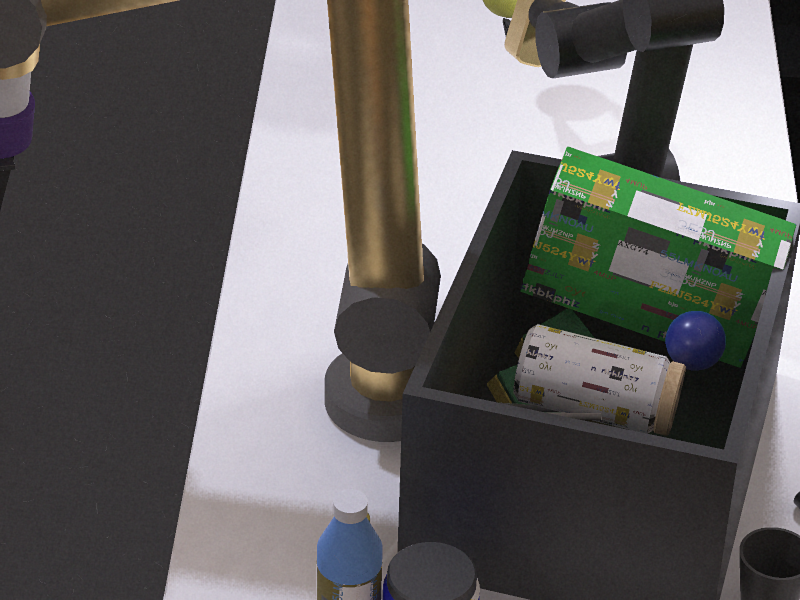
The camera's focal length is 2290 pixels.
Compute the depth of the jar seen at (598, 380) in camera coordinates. Approximately 2.1 m
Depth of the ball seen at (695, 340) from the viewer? Approximately 2.1 m
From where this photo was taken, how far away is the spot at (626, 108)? Approximately 2.3 m
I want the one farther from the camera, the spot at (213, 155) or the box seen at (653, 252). The spot at (213, 155)
